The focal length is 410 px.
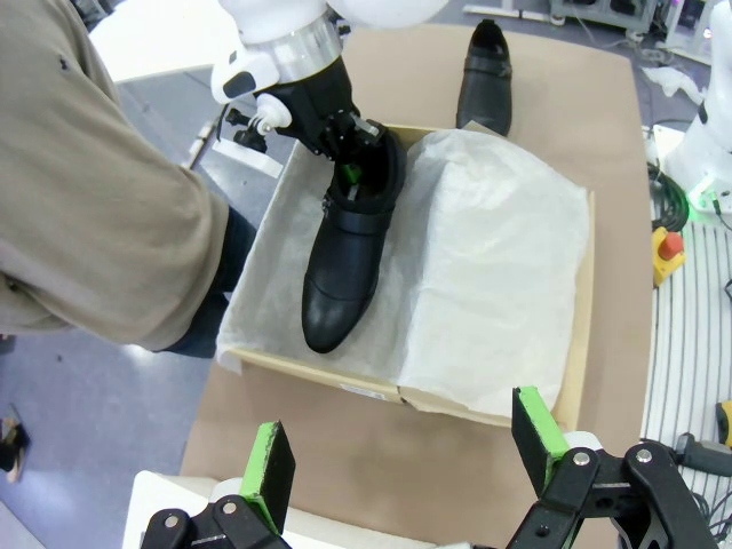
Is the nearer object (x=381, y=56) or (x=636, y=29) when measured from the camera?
(x=381, y=56)

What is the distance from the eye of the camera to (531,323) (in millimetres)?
398

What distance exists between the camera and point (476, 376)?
1.263 ft

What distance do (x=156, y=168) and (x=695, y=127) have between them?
2.984ft

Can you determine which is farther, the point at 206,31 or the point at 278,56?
the point at 206,31

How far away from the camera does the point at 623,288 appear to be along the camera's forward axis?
50.0cm

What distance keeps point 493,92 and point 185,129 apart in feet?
6.233

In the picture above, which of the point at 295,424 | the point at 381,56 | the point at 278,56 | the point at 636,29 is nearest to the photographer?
the point at 278,56

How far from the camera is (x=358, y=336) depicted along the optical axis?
503mm

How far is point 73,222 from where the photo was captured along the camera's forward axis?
15.05 inches

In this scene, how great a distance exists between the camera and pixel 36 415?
1551 mm

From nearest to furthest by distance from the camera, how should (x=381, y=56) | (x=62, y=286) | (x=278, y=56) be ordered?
(x=278, y=56)
(x=62, y=286)
(x=381, y=56)

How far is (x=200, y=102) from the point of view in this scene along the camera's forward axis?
1990 mm

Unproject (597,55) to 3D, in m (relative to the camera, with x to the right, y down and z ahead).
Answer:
(0.451, -0.487, 0.651)

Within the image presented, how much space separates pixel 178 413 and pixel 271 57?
4.911 feet

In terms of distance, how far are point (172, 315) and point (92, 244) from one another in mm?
198

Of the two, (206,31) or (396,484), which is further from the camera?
(206,31)

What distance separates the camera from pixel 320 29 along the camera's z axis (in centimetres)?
30.0

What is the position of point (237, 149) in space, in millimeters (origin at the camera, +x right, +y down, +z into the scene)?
(-125, -134, 347)

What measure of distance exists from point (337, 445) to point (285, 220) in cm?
29.4

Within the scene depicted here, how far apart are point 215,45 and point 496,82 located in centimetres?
224.8

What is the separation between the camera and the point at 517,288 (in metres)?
0.405

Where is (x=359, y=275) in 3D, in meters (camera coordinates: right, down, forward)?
(-0.016, -0.023, 0.451)
